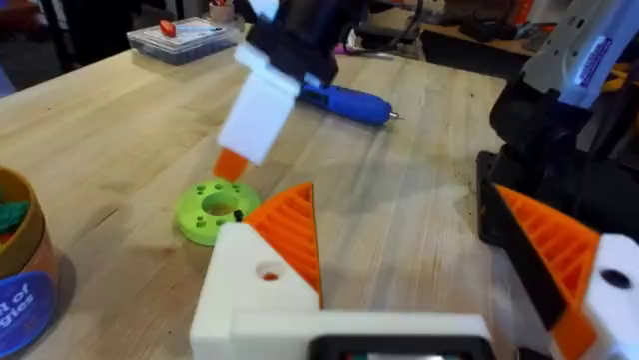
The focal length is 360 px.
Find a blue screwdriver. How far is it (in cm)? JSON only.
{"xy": [353, 104], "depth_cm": 58.8}
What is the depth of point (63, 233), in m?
0.358
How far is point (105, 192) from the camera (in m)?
0.411
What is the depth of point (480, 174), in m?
0.509
